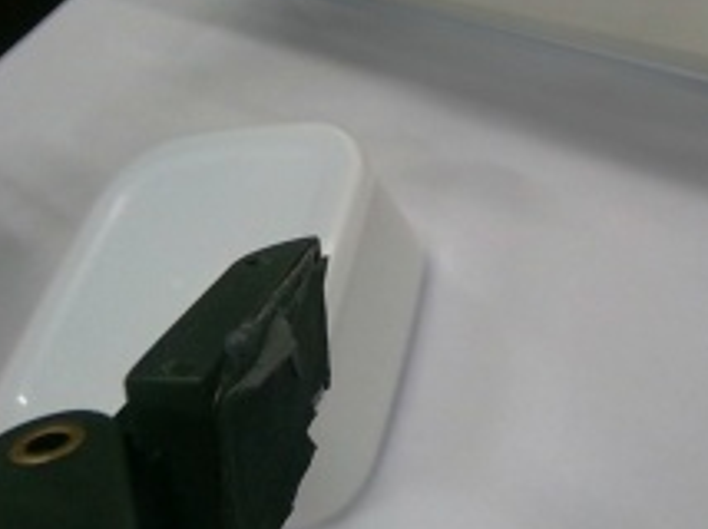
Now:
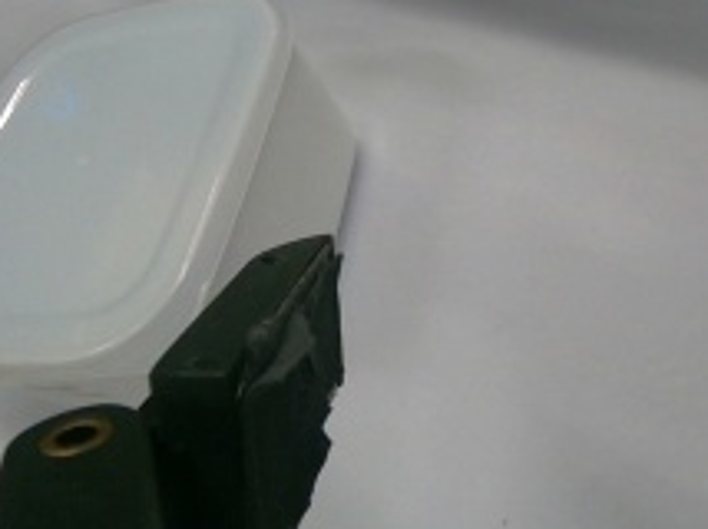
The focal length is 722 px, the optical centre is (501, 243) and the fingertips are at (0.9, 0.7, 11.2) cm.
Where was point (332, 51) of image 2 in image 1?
[405, 163]
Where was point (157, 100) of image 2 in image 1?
[247, 228]
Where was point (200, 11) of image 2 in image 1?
[289, 141]
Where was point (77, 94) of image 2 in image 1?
[171, 210]
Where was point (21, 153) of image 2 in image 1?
[119, 266]
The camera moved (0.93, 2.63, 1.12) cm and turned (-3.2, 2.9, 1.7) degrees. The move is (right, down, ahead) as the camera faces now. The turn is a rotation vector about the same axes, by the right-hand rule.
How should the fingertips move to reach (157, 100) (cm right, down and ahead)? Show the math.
Same point in image 1: (247, 228)
Lens distortion: small
With the camera's turn undone = (247, 228) rotated by (3.2, -2.9, -1.7) degrees = (204, 195)
Shift in y = 195 - 100 = 95 px
Pixels from centre = 195 - 243 = -48 px
Depth = (focal length * move down - pixels from centre * move ahead) / shift = (722 * 2.63 - (-48) * 1.12) / 95 = (1898.86 - (-53.76)) / 95 = 1952.62 / 95 = 20.6 cm
Right of the camera = (x - centre x) * depth / focal length = (157 - 501) * 20.6 / 722 = -9.8 cm
Down from the camera = (y - centre y) * depth / focal length = (100 - 243) * 20.6 / 722 = -4.1 cm
Offset = (right, down, depth) - fingertips = (-9.8, -4.1, 20.6) - (0.9, 0.7, 11.2) = (-10.7, -4.8, 9.4) cm
Would closing now pinch that exact spot? no
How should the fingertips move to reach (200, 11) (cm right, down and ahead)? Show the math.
Same point in image 1: (289, 141)
Lens distortion: small
With the camera's turn undone = (289, 141) rotated by (3.2, -2.9, -1.7) degrees = (243, 105)
Shift in y = 105 - 11 = 94 px
Pixels from centre = 105 - 243 = -138 px
Depth = (focal length * move down - pixels from centre * move ahead) / shift = (722 * 2.63 - (-138) * 1.12) / 94 = (1898.86 - (-154.56)) / 94 = 2053.42 / 94 = 21.8 cm
Right of the camera = (x - centre x) * depth / focal length = (200 - 501) * 21.8 / 722 = -9.1 cm
Down from the camera = (y - centre y) * depth / focal length = (11 - 243) * 21.8 / 722 = -7.0 cm
Offset = (right, down, depth) - fingertips = (-9.1, -7.0, 21.8) - (0.9, 0.7, 11.2) = (-10.0, -7.7, 10.6) cm
Would closing now pinch that exact spot? no
